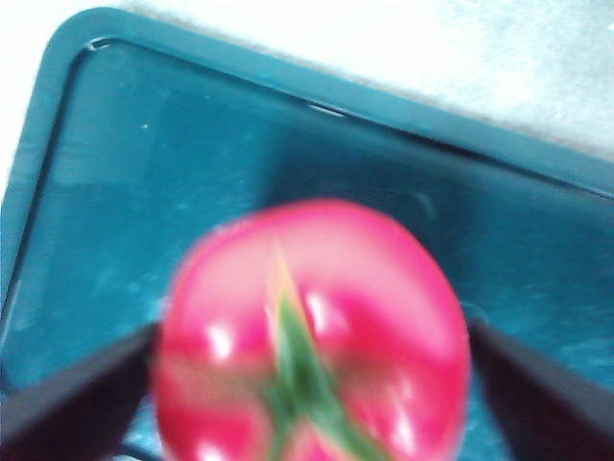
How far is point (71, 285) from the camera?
16.2cm

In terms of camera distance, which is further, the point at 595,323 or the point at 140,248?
the point at 140,248

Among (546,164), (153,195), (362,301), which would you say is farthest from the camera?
(153,195)

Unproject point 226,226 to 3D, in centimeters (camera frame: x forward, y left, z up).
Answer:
(15.1, 3.1, 0.1)

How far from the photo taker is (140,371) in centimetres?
11.1

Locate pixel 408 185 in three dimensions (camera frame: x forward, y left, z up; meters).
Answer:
(0.141, -0.030, 0.014)

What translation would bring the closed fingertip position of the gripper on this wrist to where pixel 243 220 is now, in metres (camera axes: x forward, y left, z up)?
(0.027, 0.026, 0.033)

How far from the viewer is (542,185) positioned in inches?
5.29

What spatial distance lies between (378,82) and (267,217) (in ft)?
0.230

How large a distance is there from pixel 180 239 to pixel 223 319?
75mm

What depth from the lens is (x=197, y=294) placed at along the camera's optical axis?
0.091 meters

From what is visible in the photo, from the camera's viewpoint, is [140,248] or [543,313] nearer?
[543,313]

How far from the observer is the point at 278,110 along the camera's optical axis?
14.6 cm

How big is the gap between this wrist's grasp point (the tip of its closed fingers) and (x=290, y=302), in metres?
0.041

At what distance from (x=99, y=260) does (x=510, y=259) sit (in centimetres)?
14.3

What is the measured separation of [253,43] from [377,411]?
0.122 meters

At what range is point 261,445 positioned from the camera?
0.266ft

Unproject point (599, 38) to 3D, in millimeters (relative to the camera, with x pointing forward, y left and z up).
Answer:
(132, -87, 58)

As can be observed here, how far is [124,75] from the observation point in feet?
0.505

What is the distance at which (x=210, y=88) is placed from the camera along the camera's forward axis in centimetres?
14.9

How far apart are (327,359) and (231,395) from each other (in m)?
0.020

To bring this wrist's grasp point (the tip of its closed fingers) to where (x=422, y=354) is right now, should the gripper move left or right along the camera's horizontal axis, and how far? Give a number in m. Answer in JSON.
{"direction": "right", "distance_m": 0.020}

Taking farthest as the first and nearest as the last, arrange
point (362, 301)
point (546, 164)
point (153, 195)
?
point (153, 195)
point (546, 164)
point (362, 301)

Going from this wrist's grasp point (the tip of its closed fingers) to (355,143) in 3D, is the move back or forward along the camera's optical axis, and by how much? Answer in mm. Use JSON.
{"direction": "forward", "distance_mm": 19}

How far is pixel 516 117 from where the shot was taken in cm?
13.6

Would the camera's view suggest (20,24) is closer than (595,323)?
No
